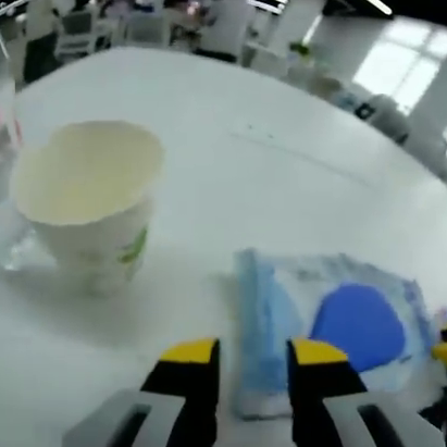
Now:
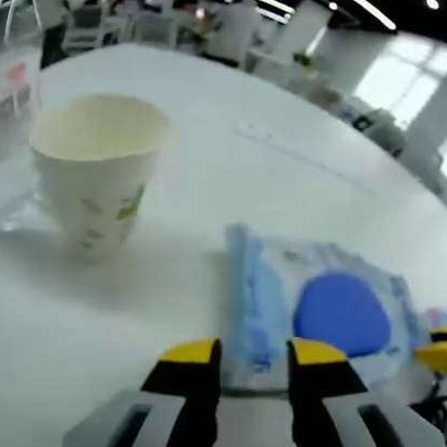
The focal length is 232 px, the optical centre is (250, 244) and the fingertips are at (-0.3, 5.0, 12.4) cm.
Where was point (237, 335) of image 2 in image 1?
[251, 364]
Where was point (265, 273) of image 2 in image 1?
[279, 296]
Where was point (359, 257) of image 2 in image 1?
[371, 265]
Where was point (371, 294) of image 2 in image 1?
[385, 303]
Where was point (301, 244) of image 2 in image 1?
[312, 259]
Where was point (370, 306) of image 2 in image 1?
[384, 316]
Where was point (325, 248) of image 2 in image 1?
[336, 261]
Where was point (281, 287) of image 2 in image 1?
[295, 309]
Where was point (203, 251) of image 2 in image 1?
[211, 273]
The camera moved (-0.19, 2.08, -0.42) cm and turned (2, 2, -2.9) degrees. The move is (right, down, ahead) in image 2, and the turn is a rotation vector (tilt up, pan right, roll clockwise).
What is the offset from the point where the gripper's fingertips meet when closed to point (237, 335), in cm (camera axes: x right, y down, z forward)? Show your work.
In image 1: (251, 364)
Lens distortion: too large to triangulate
Estimated depth: about 12.3 cm
Right of the camera: about -0.7 cm
Down from the camera: about 5.1 cm
From the fingertips = (right, down, depth) - fingertips = (-0.7, 5.1, 12.3) - (-0.3, 5.0, 12.4) = (-0.4, 0.1, -0.1) cm
Between the fingers? yes
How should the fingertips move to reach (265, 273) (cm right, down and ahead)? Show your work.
In image 1: (279, 296)
Lens distortion: small
With the camera's turn undone = (279, 296) rotated by (-2, -2, 2.9) degrees = (268, 306)
Parallax in y = 306 - 273 = 33 px
Pixels from centre = 306 - 244 = 62 px
Depth = (focal length * move down - pixels from centre * move ahead) / parallax = (232 * 2.08 - 62 * (-0.42)) / 33 = (482.56 - (-26.04)) / 33 = 508.6 / 33 = 15.4 cm
Right of the camera = (x - centre x) * depth / focal length = (265 - 250) * 15.4 / 232 = 1.0 cm
Down from the camera = (y - centre y) * depth / focal length = (273 - 244) * 15.4 / 232 = 1.9 cm
From the fingertips = (right, down, depth) - fingertips = (1.0, 1.9, 15.4) - (-0.3, 5.0, 12.4) = (1.3, -3.1, 3.0) cm
Between the fingers? no
